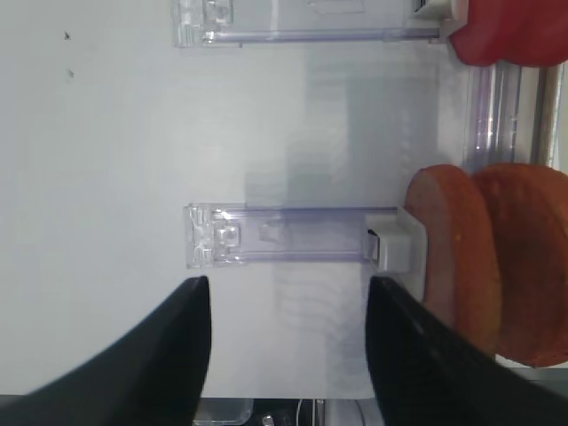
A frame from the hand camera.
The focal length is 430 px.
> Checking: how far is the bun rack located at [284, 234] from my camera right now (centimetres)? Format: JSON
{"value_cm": 26.3}
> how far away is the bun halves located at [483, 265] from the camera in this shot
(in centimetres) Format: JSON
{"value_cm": 16.4}
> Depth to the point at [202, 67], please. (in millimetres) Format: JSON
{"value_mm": 246}
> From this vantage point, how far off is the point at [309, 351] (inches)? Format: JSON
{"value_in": 10.9}
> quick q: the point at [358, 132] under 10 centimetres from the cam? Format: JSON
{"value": false}
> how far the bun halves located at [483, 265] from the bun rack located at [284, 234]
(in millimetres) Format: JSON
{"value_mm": 124}
